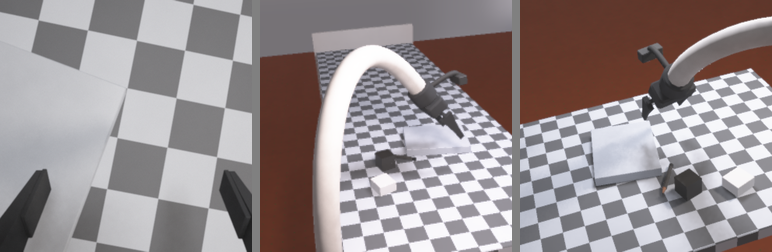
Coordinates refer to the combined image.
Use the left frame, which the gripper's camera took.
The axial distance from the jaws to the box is 65 mm.
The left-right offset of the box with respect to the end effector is 82 mm left.
